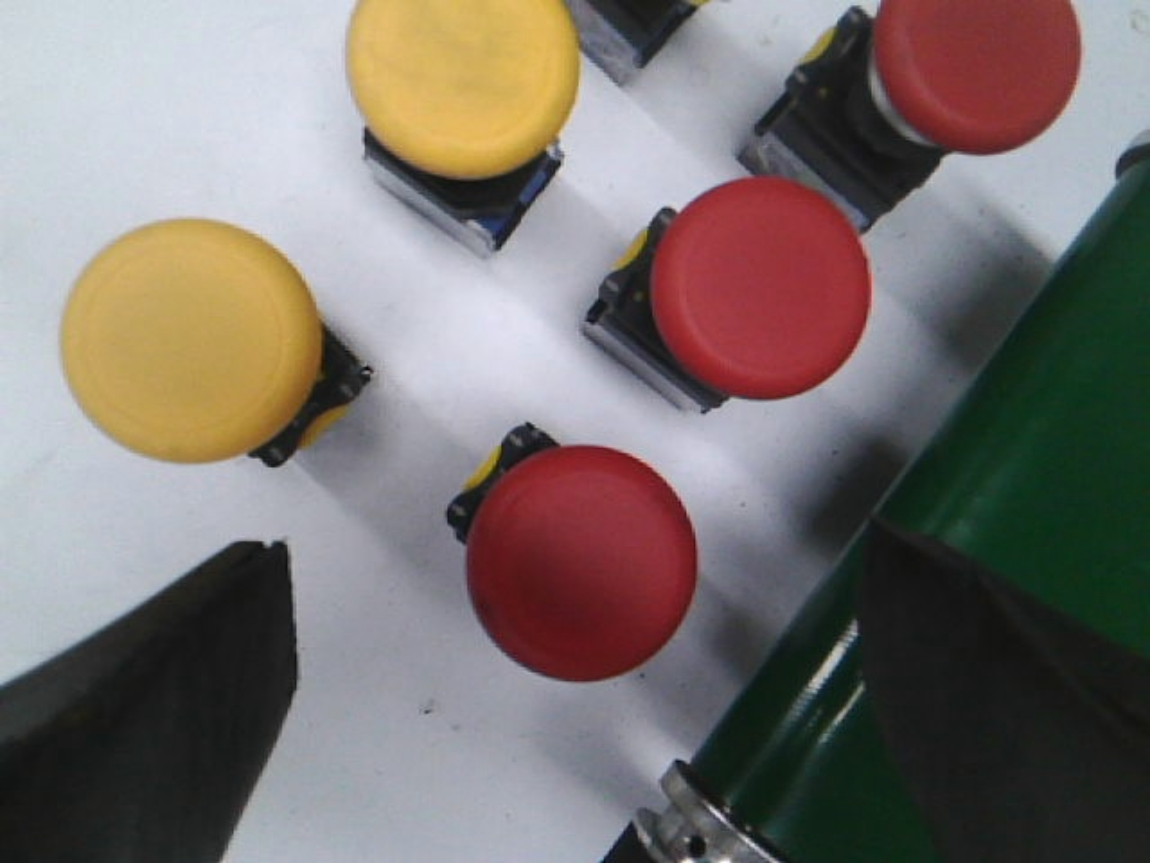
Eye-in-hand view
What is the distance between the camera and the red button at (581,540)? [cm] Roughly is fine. Its depth is about 14 cm.
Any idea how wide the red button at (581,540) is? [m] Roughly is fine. Maybe 0.04 m.
